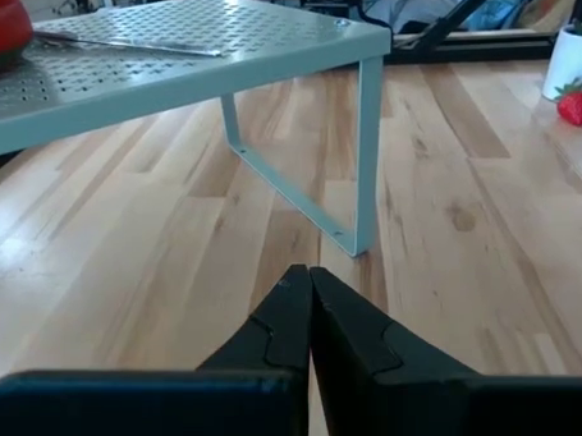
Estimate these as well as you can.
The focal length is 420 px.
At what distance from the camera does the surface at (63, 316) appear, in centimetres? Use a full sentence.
From where the picture was taken, the surface at (63, 316) is about 26.7cm away.

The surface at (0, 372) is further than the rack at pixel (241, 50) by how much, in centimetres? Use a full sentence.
The offset in depth of the surface at (0, 372) relative to the rack at pixel (241, 50) is 3.2cm.

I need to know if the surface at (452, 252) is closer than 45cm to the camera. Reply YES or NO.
YES.

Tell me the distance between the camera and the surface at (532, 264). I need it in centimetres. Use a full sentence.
Looking through the camera, the surface at (532, 264) is about 28.9cm away.

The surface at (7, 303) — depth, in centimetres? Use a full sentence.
The distance between the camera and the surface at (7, 303) comes out to 27.7cm.

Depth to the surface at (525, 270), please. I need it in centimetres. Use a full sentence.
The surface at (525, 270) appears at a camera distance of 28.5cm.

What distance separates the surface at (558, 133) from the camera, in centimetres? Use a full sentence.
The camera sees the surface at (558, 133) at a depth of 44.1cm.

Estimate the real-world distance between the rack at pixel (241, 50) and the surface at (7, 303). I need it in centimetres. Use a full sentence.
The rack at pixel (241, 50) and the surface at (7, 303) are 23.8cm apart.

